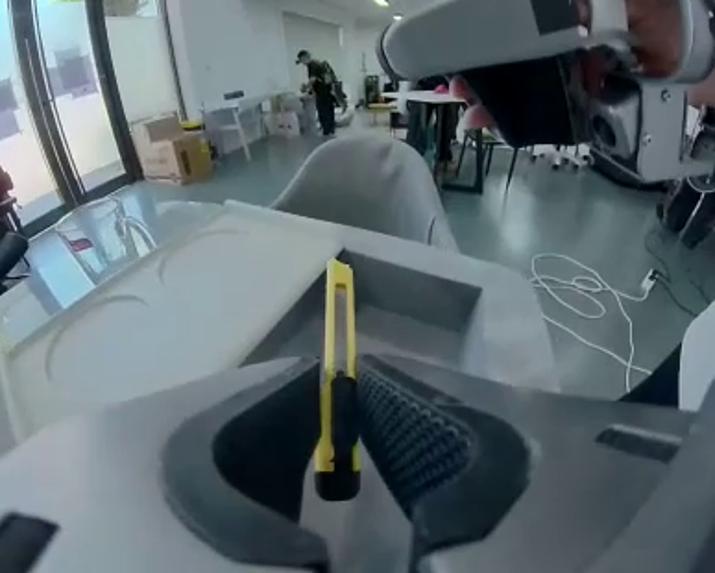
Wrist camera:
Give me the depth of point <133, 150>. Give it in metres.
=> Approximately 2.33 m.
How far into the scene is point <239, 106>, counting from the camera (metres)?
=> Approximately 2.51 m.
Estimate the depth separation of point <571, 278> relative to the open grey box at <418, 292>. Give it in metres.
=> Approximately 1.03 m.
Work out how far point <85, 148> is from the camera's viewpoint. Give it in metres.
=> Approximately 1.86 m.
